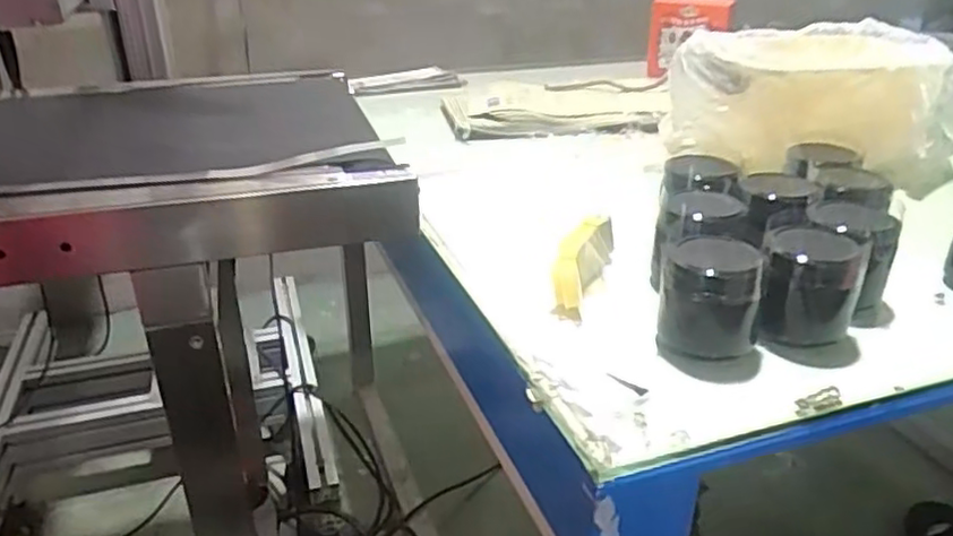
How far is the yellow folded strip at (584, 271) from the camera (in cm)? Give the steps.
Endpoints: (605, 215), (553, 313)
Physical size ≈ 8.8 cm
Size in pixels = sqrt((605 - 553)^2 + (313 - 215)^2) = 111 px
Focal length ≈ 740 px
Depth = focal length * physical size / size in pixels = 740 * 8.8 / 111 = 58.7 cm
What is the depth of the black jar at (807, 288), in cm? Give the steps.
Endpoints: (814, 227), (814, 367)
Physical size ≈ 10.0 cm
Size in pixels = 367 - 227 = 140 px
Depth = focal length * physical size / size in pixels = 740 * 10.0 / 140 = 52.9 cm
